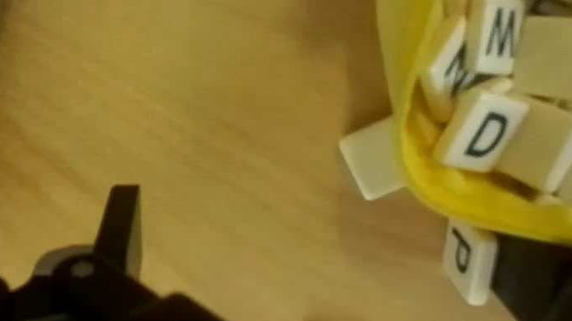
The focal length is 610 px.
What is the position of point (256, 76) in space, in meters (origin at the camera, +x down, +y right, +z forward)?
(-0.024, -0.008, 0.173)

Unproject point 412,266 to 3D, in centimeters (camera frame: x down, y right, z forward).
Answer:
(2.9, 3.4, 17.7)

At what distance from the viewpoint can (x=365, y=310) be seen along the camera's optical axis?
7.08 inches

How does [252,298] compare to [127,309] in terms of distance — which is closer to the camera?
[127,309]

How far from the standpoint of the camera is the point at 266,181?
0.177m

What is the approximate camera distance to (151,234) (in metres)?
0.182

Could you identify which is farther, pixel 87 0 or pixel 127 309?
pixel 87 0

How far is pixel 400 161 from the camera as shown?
0.454 ft

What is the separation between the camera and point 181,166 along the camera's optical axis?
0.179 m

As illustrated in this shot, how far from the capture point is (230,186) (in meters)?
0.178

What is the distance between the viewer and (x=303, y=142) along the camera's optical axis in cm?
17.5

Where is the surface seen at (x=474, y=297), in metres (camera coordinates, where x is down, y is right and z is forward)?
(0.033, 0.045, 0.160)

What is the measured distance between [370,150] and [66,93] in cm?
9.1

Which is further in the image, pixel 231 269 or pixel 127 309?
pixel 231 269

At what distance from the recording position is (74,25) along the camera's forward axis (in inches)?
6.89

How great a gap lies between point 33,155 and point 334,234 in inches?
3.71

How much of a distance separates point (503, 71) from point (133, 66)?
9.8cm

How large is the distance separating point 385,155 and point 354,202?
1.7cm

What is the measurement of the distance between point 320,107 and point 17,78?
93mm

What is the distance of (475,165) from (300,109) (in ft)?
0.159

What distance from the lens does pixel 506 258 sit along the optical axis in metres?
0.151
